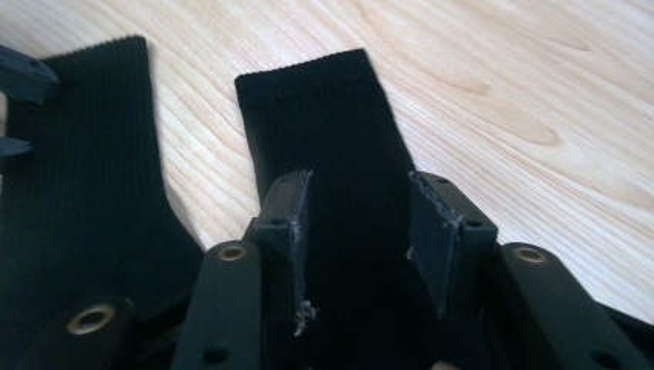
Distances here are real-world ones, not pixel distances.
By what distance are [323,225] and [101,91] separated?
0.140 meters

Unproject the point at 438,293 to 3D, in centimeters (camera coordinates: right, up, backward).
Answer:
(2.7, -2.6, -8.0)

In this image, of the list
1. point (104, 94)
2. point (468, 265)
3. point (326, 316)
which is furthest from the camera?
point (104, 94)

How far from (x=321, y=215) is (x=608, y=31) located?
19.7cm

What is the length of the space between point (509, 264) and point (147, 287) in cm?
12.9

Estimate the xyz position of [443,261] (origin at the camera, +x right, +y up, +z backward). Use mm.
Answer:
(27, -18, -78)

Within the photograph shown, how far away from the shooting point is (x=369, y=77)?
7.06 inches

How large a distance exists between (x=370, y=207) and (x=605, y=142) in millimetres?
124

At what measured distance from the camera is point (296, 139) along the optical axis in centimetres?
16.5

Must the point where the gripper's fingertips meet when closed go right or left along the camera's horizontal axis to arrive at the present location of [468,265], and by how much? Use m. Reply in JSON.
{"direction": "right", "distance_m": 0.022}

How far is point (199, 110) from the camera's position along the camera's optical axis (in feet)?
0.572

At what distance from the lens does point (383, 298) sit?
4.75 inches

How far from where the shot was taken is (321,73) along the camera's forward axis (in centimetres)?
18.1

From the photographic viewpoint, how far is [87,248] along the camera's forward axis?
0.145 metres

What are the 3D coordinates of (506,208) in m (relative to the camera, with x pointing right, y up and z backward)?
(0.083, -0.011, -0.153)

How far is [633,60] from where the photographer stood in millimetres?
183

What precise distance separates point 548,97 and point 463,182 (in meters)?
0.070

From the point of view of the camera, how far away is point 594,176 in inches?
6.22

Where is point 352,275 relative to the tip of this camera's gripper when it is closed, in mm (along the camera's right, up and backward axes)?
(1, -28, -15)

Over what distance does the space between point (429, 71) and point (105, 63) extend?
0.178 meters

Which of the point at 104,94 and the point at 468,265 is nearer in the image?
the point at 468,265

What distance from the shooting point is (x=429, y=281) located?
0.086 metres

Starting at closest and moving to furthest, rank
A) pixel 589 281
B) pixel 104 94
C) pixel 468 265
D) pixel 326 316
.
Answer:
pixel 468 265, pixel 326 316, pixel 589 281, pixel 104 94

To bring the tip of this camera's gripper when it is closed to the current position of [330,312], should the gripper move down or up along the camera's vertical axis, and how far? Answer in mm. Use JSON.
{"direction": "down", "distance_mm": 39}

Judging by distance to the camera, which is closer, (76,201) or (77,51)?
(76,201)

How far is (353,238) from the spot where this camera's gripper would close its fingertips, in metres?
0.030

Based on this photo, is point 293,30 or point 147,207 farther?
point 293,30
